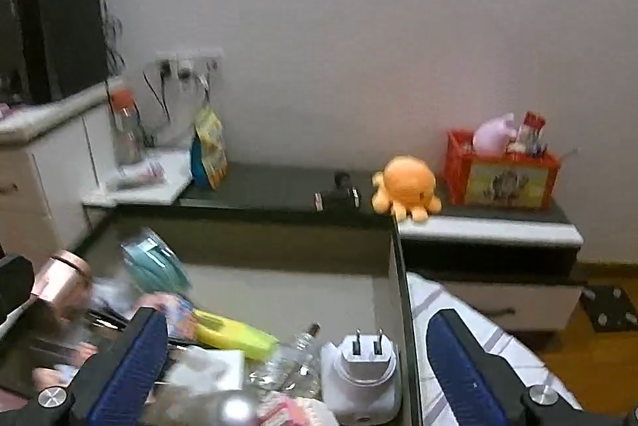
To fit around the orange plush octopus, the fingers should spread 157 millimeters.
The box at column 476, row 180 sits 1058 millimeters from the camera.
